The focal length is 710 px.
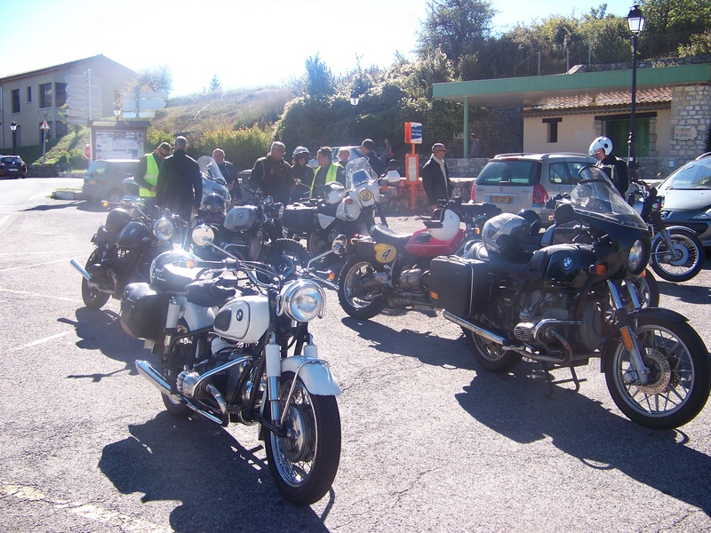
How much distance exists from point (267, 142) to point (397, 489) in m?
30.1

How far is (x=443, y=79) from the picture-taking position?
3628 cm

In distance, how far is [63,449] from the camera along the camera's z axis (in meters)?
4.31

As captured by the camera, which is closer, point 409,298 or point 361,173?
point 409,298

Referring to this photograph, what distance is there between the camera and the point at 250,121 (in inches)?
1788

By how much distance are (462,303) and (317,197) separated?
579cm

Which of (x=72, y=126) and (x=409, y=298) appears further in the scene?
(x=72, y=126)

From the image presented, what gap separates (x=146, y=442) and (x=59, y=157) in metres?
53.2

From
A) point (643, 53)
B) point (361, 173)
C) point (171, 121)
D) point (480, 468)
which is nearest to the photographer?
point (480, 468)

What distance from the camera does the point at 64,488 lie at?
3.80m

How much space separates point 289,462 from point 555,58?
132 feet

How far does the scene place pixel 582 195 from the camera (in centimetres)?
523

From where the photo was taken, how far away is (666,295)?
8797 mm

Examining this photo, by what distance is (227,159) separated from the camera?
106 ft

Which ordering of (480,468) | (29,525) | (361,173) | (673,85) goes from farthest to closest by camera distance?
1. (673,85)
2. (361,173)
3. (480,468)
4. (29,525)

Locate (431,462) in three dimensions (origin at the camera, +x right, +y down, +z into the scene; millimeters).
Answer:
(442, 1139, 4129)

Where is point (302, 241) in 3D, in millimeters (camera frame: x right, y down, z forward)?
(-1080, -517, 14500)

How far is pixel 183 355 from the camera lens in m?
4.59

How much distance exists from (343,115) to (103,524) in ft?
108

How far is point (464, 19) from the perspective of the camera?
43.6m

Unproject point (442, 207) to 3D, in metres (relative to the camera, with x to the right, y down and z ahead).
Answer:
(0.93, -0.63, 7.62)

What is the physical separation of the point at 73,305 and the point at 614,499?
670cm

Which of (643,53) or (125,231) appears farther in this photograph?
(643,53)
